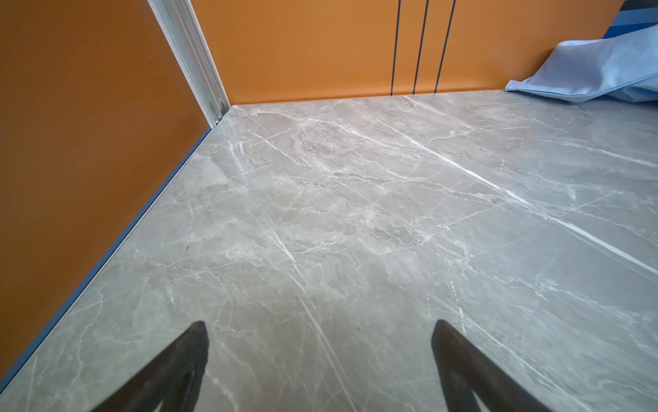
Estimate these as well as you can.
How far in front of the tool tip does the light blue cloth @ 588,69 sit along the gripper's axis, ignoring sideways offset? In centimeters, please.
24.8 cm ahead.

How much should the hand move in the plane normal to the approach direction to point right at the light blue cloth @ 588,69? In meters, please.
Move 0.323 m right and 0.097 m up.

